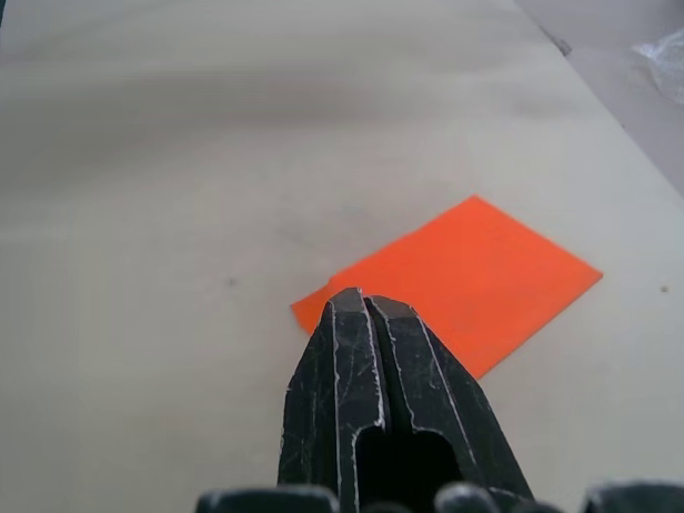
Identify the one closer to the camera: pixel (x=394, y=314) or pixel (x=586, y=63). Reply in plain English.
Pixel (x=394, y=314) is nearer the lens.
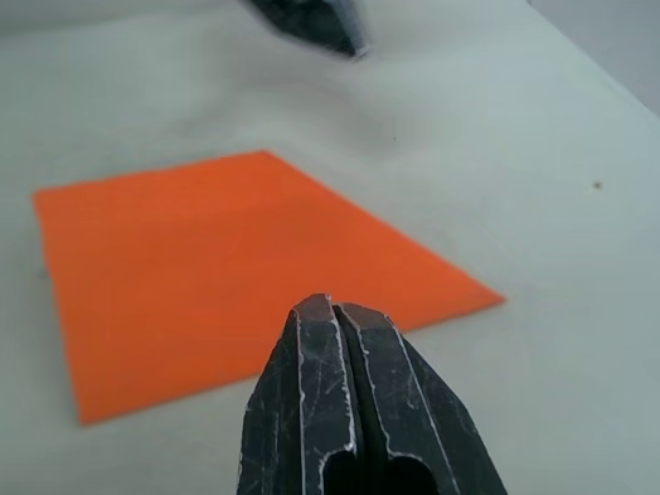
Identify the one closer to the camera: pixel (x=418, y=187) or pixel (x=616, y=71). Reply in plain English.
Pixel (x=418, y=187) is nearer the lens.
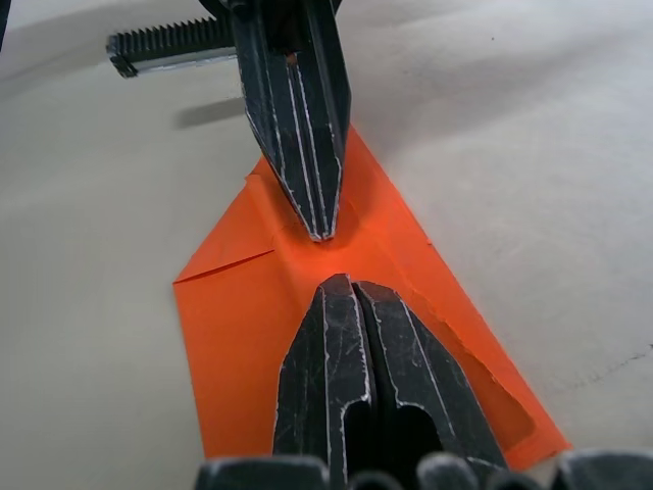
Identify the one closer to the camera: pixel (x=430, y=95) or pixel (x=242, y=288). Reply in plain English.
Pixel (x=242, y=288) is nearer the lens.
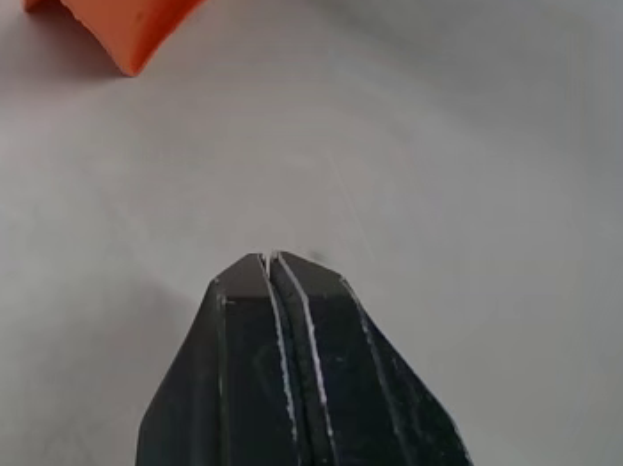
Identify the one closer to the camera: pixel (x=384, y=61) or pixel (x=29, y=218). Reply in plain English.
Pixel (x=29, y=218) is nearer the lens.
